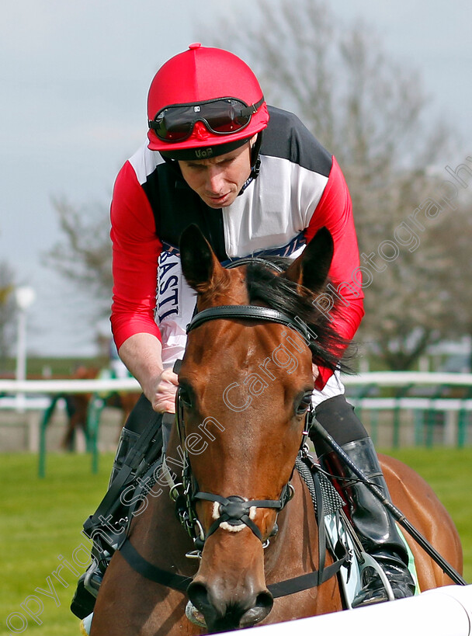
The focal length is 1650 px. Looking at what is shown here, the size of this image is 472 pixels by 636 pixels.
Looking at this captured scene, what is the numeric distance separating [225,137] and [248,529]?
1791mm

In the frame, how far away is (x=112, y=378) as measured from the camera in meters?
31.5

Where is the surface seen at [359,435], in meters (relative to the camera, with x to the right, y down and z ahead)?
(0.51, 0.48, 6.80)

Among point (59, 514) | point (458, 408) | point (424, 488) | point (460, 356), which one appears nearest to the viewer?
point (424, 488)

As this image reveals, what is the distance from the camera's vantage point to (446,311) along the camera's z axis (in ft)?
216

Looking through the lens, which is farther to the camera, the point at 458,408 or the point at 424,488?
the point at 458,408

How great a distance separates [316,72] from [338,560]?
52.3m

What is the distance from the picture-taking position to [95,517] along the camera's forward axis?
21.5 ft

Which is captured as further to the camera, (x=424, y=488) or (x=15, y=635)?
(x=15, y=635)

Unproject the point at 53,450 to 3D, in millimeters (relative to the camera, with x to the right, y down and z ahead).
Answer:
(-4018, 2900, 36247)

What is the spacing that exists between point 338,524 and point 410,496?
2401 millimetres

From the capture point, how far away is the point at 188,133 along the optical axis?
583cm

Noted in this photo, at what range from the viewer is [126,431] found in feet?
22.8

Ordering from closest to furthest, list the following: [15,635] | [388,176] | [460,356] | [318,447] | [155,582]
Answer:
[155,582] → [318,447] → [15,635] → [388,176] → [460,356]

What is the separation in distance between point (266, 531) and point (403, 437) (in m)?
32.5

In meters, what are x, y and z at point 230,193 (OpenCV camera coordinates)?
(-0.02, -0.47, 6.18)

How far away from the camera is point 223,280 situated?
18.2 ft

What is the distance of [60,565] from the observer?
13.3 meters

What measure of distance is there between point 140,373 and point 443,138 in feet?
169

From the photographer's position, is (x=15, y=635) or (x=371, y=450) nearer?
(x=371, y=450)

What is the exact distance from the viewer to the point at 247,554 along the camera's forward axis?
4460 mm

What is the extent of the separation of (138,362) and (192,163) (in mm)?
814

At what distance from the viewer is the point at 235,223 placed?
675cm
